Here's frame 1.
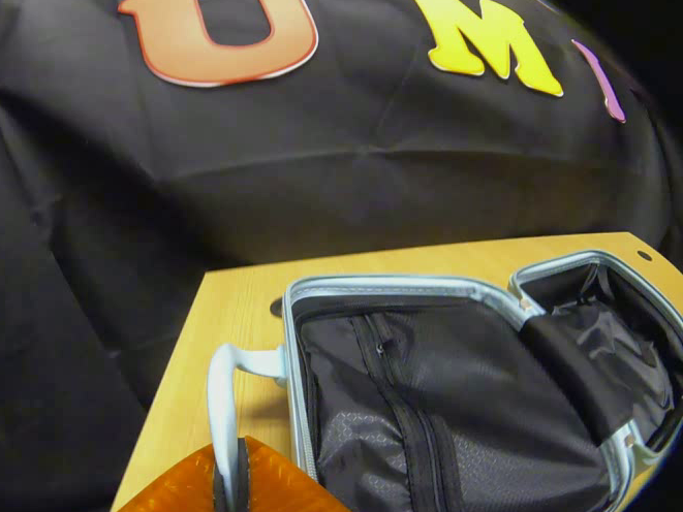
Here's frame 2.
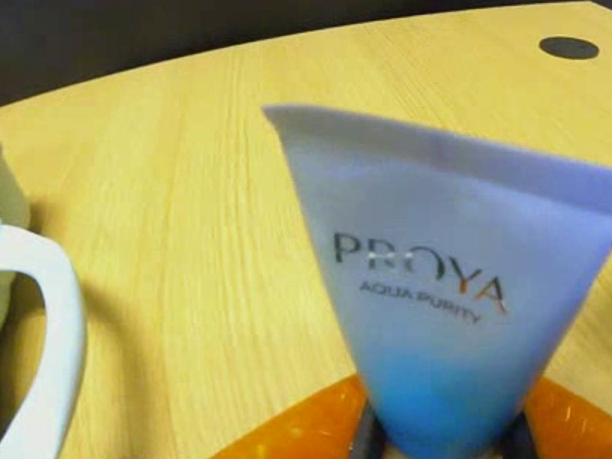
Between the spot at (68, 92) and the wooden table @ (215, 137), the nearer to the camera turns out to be the wooden table @ (215, 137).
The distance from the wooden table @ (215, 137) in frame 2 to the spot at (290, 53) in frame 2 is 141 mm.
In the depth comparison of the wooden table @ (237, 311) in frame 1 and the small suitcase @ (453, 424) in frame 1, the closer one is the small suitcase.
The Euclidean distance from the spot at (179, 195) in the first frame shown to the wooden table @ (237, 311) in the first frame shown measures 219 mm.
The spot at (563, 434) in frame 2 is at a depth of 95 mm.
